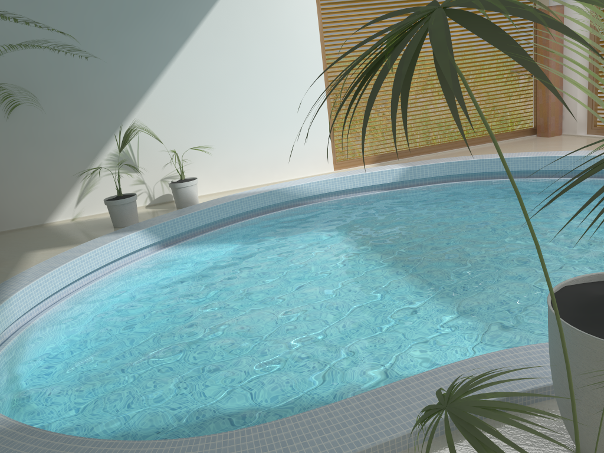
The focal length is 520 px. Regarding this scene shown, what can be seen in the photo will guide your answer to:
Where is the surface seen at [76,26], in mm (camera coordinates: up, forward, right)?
(2666, 6964, -3004)

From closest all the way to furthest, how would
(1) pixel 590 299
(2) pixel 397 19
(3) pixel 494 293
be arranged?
(1) pixel 590 299 < (3) pixel 494 293 < (2) pixel 397 19

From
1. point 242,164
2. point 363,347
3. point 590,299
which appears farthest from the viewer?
point 242,164

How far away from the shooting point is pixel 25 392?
3545mm

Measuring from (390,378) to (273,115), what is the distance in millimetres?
5622

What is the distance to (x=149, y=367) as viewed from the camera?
3.67 meters

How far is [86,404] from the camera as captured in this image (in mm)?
3307

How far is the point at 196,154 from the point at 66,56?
2.15m

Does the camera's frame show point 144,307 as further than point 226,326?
Yes

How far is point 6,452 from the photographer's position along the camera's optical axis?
2394 mm

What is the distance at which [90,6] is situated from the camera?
22.8 feet

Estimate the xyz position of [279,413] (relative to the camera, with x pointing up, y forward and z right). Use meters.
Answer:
(-1.06, 2.98, -0.13)

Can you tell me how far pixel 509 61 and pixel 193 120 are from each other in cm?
594

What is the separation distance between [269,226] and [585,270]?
12.4 ft

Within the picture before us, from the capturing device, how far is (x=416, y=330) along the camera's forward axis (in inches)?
146

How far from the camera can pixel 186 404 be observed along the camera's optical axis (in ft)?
10.4

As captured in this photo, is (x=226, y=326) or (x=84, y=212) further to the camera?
(x=84, y=212)

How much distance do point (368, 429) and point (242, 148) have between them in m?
6.25

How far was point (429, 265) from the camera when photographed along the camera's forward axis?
486 centimetres

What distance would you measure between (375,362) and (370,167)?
16.9 feet

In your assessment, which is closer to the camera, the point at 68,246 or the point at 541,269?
the point at 541,269

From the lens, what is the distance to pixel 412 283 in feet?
14.8

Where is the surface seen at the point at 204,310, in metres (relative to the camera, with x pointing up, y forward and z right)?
(-0.72, 4.50, -0.84)
